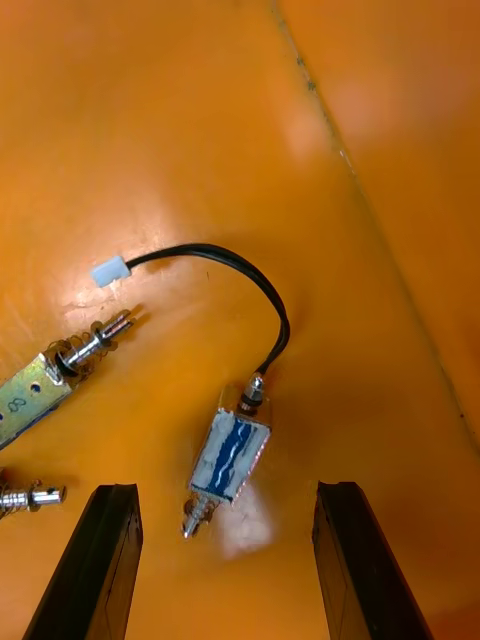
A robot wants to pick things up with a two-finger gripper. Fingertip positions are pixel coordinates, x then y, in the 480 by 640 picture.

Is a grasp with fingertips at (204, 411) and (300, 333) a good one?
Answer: No

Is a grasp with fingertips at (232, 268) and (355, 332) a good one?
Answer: No

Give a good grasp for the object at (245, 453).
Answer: [[175, 399], [293, 449]]

